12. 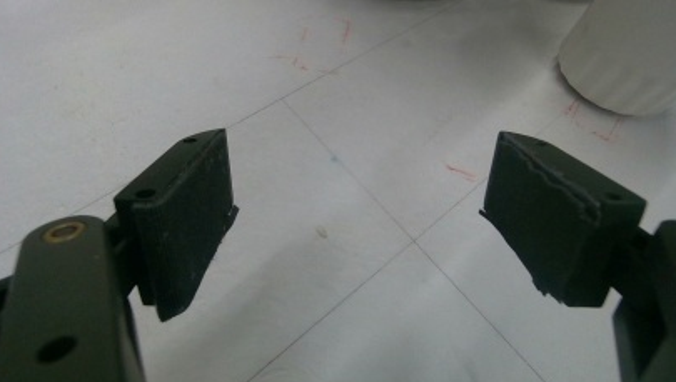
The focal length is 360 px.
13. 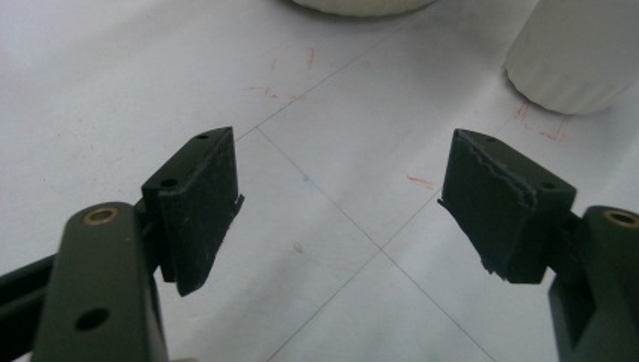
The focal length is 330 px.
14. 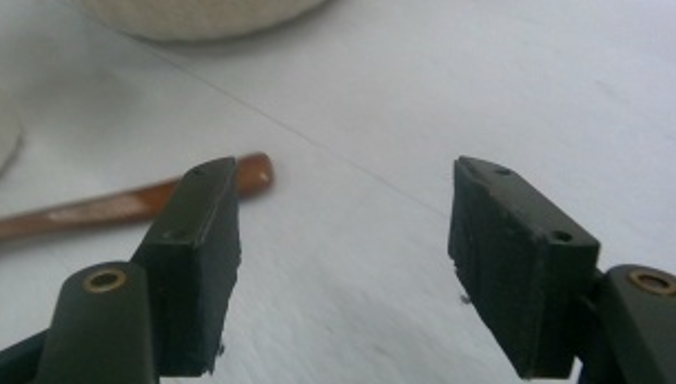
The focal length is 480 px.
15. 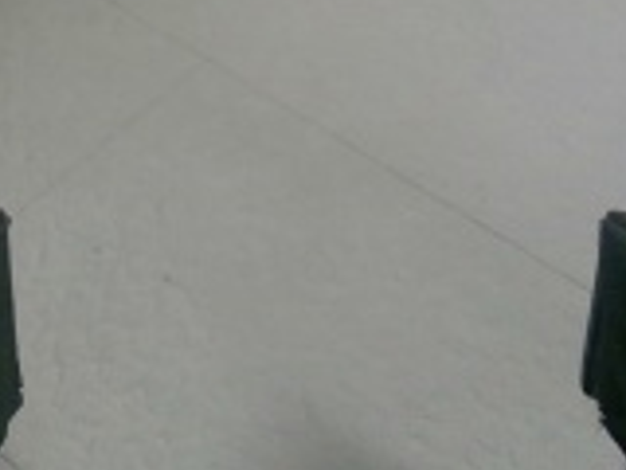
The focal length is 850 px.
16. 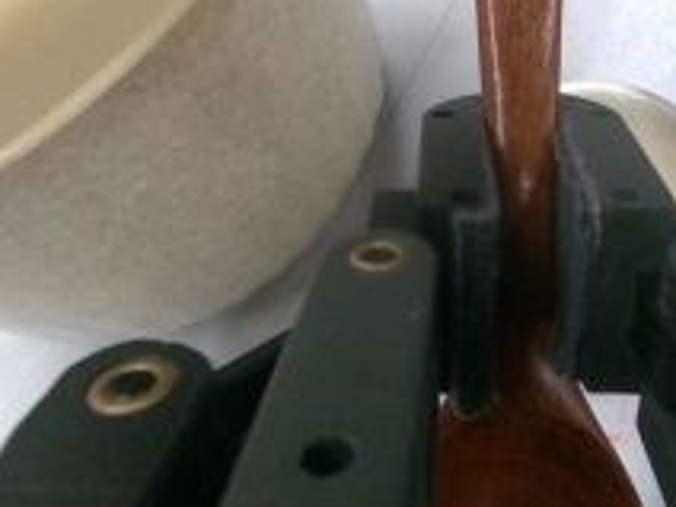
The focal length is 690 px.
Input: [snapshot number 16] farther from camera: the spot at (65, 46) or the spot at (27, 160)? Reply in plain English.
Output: The spot at (27, 160) sits farther back.
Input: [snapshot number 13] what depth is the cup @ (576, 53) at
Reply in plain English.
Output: Close to 152mm.
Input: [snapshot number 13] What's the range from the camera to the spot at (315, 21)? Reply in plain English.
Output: Around 222mm.
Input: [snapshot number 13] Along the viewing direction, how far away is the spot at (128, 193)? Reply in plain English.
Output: I'd estimate 161mm.
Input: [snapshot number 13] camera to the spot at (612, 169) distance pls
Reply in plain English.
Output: It's roughly 170mm from the lens.
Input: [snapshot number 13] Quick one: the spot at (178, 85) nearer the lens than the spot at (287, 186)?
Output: no
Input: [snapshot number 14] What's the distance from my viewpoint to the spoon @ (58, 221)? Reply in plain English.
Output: Close to 165mm.
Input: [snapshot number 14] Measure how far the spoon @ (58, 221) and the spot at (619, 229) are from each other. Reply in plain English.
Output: Roughly 189mm in a straight line.
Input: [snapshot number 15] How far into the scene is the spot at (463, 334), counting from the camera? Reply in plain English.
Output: Estimated at 159mm.
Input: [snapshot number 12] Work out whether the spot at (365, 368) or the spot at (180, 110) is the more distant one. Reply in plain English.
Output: Farther: the spot at (180, 110)
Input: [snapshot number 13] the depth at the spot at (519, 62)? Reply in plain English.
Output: It's 180mm away.
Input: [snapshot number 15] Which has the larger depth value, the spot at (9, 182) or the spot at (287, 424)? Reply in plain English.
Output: The spot at (9, 182) is the farther one.
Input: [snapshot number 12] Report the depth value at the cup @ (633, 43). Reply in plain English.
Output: It's about 156mm away.
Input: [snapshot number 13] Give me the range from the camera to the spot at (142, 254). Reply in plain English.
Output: Depth: 64mm.
